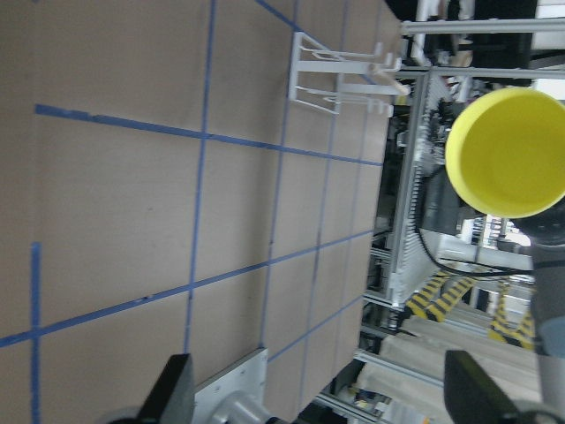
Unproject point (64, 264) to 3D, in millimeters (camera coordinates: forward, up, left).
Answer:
(462, -57, 250)

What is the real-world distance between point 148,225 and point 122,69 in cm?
20.3

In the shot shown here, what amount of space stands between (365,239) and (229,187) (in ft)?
2.727

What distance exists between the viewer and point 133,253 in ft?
1.797

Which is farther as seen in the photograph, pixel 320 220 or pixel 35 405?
pixel 320 220

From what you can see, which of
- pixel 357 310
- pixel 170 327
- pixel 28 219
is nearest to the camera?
pixel 28 219

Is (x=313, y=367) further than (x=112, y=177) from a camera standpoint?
Yes

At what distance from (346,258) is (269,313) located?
0.447 m

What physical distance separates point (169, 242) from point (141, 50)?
263 mm

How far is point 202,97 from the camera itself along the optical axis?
0.606m

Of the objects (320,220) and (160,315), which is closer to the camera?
(160,315)

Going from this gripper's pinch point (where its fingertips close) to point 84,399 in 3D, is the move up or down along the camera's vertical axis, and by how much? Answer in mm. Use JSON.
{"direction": "down", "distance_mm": 180}

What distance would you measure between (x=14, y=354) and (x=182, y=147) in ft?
1.059

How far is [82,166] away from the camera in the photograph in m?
0.461

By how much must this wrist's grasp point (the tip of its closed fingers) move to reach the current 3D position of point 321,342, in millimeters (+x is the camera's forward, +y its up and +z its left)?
(1080, -332, -99)

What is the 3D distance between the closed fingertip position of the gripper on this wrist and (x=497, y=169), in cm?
27.3

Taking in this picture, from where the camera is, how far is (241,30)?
65.4 cm

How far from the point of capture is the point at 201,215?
653mm

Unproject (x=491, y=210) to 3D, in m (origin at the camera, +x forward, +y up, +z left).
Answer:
(0.341, 0.003, -0.172)

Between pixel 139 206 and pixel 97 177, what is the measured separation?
7.4cm

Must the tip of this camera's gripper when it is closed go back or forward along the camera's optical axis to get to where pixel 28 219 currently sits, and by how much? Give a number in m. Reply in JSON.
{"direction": "forward", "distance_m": 0.260}

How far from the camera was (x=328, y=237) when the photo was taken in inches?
44.60

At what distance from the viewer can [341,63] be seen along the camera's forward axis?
757 mm

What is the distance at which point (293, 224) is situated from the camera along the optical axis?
93.5 cm

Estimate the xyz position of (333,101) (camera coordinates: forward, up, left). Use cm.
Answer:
(99.1, 27.2, -11.7)

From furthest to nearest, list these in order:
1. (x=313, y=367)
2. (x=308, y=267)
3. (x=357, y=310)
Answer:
(x=357, y=310), (x=313, y=367), (x=308, y=267)

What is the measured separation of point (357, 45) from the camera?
3.471 feet
